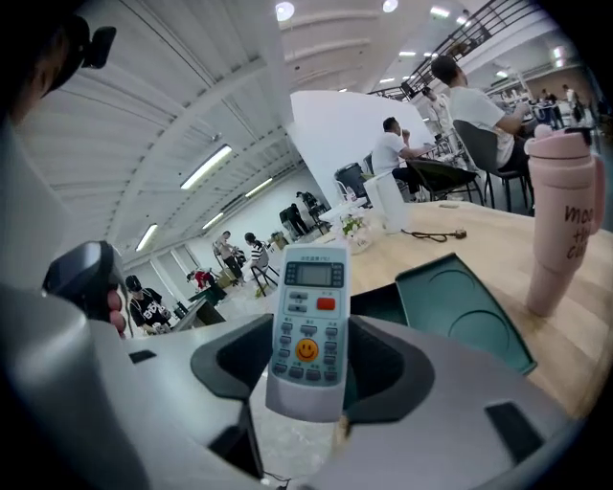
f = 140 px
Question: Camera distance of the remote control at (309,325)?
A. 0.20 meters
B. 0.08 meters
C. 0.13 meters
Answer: B

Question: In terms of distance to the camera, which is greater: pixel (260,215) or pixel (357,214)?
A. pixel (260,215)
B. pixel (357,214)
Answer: A

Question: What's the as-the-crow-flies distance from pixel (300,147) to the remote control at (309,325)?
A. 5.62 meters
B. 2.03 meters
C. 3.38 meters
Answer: C

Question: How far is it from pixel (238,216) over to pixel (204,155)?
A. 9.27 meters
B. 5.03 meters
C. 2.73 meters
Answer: C

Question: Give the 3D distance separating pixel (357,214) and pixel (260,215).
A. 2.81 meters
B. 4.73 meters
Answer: B

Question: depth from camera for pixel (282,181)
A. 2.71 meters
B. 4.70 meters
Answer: B

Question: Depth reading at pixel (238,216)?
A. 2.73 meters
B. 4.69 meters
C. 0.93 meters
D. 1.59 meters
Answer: B

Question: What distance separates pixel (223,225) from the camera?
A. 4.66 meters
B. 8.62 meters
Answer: A

